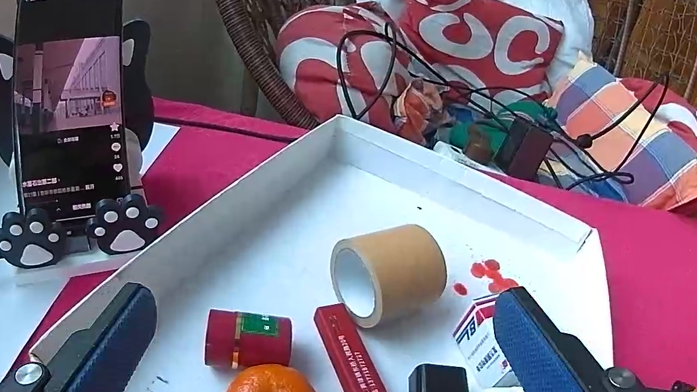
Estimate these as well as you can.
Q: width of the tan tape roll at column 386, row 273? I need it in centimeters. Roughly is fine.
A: 7
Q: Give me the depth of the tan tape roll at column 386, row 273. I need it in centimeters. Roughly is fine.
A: 20
